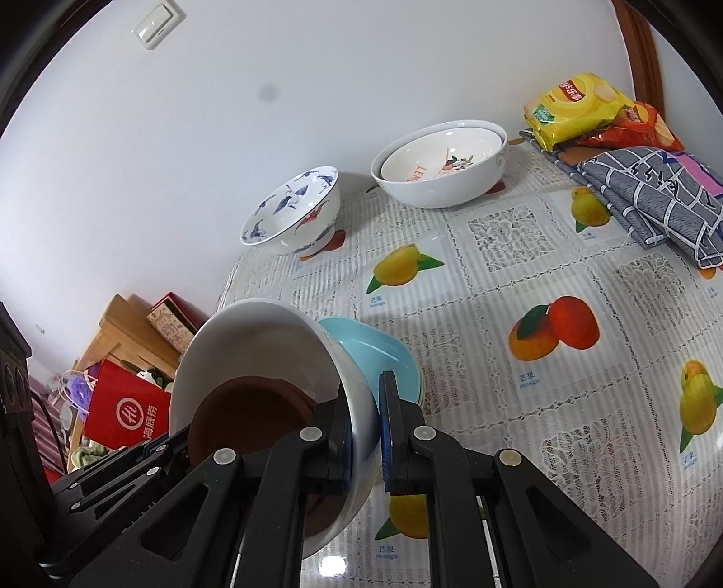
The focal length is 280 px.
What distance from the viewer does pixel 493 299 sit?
0.767 ft

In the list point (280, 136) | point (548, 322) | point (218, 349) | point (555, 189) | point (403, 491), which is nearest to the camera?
point (403, 491)

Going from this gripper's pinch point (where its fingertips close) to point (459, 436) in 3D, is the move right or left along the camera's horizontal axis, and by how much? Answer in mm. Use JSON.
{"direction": "right", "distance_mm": 67}

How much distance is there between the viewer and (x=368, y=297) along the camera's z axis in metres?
0.301

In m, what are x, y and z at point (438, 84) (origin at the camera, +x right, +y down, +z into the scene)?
(0.111, -0.350, 0.322)

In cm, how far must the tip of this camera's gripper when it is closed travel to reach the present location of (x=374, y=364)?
8.8

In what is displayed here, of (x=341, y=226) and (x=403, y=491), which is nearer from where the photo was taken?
(x=403, y=491)

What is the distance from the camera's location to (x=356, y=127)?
1.258 ft

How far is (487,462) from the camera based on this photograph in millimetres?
68

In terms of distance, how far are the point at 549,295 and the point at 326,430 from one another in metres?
0.221

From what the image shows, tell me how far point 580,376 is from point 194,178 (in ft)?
2.090

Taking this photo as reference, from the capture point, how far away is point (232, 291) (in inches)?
18.35

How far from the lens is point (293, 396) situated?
10.9 cm

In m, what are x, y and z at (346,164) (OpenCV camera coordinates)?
(-0.036, -0.246, 0.434)

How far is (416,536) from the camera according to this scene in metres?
0.147

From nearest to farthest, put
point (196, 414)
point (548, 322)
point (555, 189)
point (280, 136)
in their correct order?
point (196, 414)
point (548, 322)
point (555, 189)
point (280, 136)

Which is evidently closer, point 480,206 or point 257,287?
point 480,206

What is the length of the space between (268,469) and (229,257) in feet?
1.987

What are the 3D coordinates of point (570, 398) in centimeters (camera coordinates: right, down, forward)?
(14.8, 6.6, 15.6)

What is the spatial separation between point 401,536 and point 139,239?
2.517ft

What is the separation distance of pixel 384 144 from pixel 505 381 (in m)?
0.400

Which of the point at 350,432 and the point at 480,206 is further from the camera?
the point at 480,206

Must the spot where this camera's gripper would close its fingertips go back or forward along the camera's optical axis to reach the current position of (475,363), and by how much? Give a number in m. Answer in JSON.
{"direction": "forward", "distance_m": 0.080}

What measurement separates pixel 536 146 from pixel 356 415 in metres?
0.466

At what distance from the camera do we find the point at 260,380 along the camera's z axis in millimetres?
115

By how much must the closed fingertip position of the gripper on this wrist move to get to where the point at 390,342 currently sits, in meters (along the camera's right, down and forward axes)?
(0.017, -0.010, 0.081)

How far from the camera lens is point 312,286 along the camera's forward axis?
0.364 m
